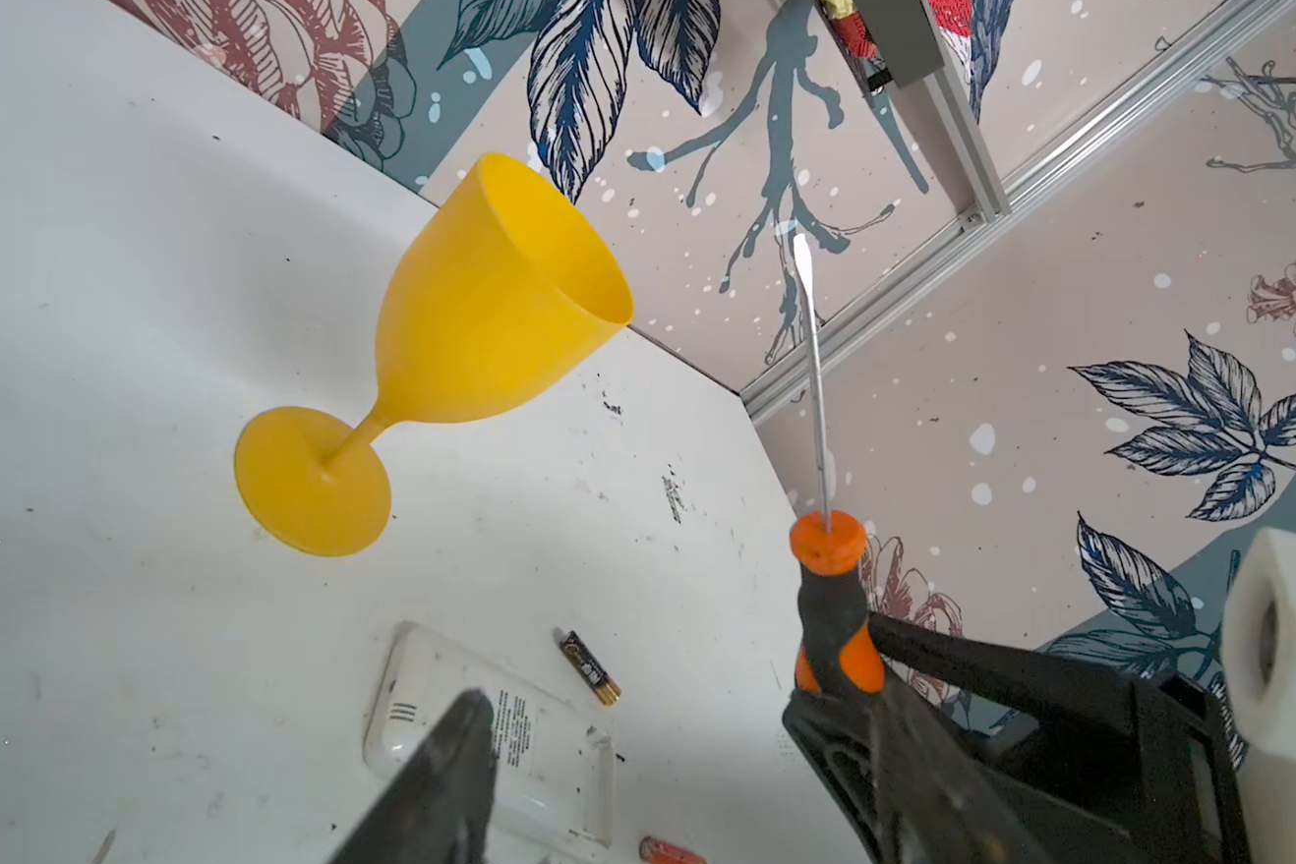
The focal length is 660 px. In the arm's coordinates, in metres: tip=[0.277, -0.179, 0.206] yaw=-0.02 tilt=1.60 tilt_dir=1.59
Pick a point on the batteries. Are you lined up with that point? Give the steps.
Batteries: pixel (588, 664)
Spot straight below the gripper: below the picture
Error right in the picture ≈ 0.135 m
Error up in the picture ≈ 0.205 m
Picture right, in the arm's axes = (cos(yaw), sin(yaw)) = (cos(-0.02), sin(-0.02)) = (1.000, -0.020)
Picture up, in the arm's axes = (-sin(yaw), cos(yaw)) = (0.020, 1.000)
Move = error right · picture right + error up · picture up = 0.135 · (1.000, -0.020) + 0.205 · (0.020, 1.000) = (0.139, 0.202) m
Target = tip + move = (0.277, -0.179) + (0.139, 0.202) = (0.416, 0.023) m
Distance to move = √(0.139² + 0.202²) = 0.245 m
Lined up (within 0.02 m)? 0.245 ≥ 0.02, so no
